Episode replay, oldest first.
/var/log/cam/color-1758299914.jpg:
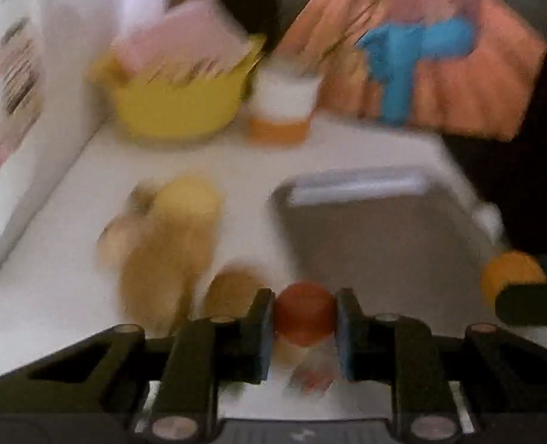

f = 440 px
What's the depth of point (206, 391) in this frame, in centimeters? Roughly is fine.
7
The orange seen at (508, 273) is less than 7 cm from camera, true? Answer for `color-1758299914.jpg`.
No.
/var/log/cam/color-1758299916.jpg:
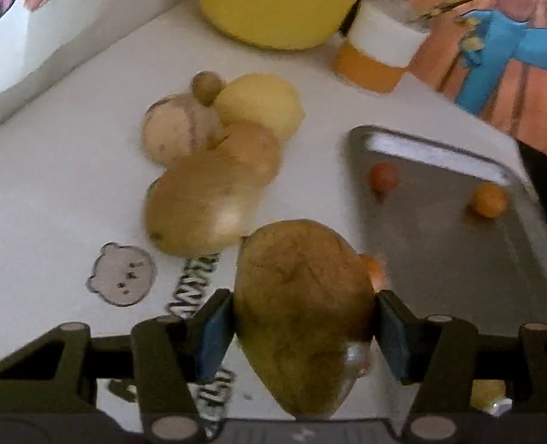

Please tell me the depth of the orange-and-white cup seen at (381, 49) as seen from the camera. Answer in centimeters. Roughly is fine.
43
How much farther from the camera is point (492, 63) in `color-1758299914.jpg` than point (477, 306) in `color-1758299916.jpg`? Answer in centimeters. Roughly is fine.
53
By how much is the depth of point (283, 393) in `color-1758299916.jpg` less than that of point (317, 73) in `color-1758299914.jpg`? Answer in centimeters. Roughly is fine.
38
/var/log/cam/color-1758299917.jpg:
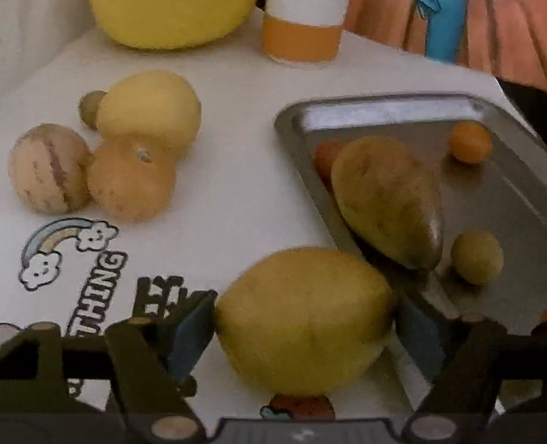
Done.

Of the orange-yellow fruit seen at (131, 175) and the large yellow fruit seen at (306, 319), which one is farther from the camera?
orange-yellow fruit
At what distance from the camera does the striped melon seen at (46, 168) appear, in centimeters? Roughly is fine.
20
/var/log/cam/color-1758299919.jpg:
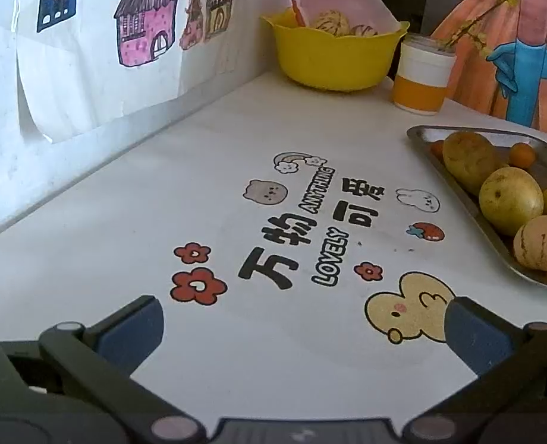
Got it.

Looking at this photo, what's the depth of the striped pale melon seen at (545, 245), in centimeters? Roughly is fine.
26
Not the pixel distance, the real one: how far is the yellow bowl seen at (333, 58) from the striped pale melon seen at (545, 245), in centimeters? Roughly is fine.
39
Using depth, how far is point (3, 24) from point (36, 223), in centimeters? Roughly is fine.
13
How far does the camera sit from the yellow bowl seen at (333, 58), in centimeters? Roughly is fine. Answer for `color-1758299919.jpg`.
55
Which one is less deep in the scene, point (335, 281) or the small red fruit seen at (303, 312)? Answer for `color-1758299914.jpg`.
small red fruit seen at (303, 312)
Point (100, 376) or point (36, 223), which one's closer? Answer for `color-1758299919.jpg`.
point (100, 376)
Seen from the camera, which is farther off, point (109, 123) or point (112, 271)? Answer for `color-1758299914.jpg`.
point (109, 123)
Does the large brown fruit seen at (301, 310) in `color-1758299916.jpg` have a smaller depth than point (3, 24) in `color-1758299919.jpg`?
Yes.
